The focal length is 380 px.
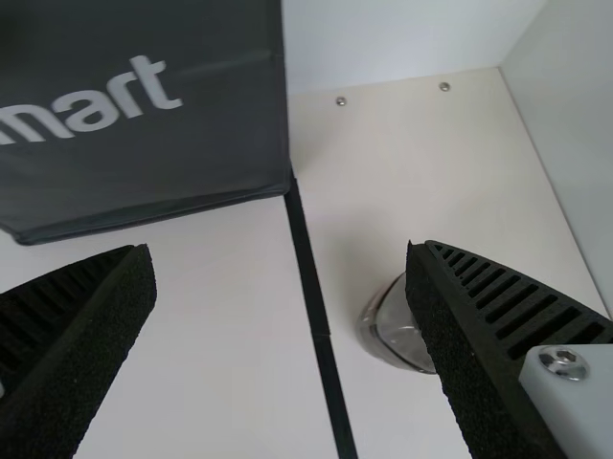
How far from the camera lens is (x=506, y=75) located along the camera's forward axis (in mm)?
493

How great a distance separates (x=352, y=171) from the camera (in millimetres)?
441

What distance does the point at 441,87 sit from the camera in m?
0.487

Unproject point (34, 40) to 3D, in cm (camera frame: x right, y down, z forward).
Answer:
(-12.6, -8.8, 17.3)

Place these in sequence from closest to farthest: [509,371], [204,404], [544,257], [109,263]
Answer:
[509,371] → [109,263] → [204,404] → [544,257]

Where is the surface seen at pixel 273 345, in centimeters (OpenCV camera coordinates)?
(-3.4, 11.6, 37.5)

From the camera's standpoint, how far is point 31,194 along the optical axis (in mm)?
308

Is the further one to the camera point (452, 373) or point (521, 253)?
point (521, 253)

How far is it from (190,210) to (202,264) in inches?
2.36

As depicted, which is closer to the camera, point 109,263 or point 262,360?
point 109,263

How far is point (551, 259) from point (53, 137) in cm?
48.1

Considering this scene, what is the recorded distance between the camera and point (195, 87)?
0.763 ft

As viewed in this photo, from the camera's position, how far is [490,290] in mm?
87

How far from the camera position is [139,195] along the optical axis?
1.146 feet

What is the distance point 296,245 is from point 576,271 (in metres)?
0.314

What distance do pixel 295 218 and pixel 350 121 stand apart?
14.4 cm

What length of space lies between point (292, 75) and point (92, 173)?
253 millimetres

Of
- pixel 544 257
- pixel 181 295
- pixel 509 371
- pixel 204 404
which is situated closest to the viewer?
pixel 509 371

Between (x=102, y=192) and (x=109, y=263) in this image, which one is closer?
(x=109, y=263)

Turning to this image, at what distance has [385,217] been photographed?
0.425m

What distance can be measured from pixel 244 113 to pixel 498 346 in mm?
243

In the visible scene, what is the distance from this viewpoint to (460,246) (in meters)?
0.418

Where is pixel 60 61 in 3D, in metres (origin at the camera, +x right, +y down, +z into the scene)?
(-0.123, -0.084, 0.186)
